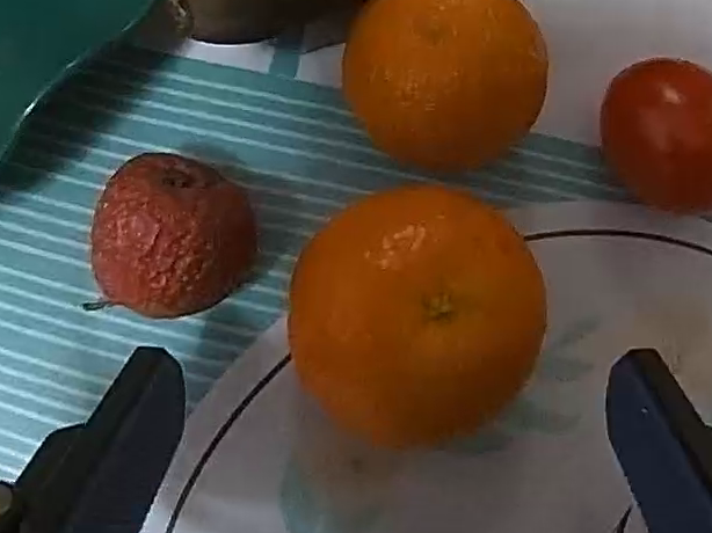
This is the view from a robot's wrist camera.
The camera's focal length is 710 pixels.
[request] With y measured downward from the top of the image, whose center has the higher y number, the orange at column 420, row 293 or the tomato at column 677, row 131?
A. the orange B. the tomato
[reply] A
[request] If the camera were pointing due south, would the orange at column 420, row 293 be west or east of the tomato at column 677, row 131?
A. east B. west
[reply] A
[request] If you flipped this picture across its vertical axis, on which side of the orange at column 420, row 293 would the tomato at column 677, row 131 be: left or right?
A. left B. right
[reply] A
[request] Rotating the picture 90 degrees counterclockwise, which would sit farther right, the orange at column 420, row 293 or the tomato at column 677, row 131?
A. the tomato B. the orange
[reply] B
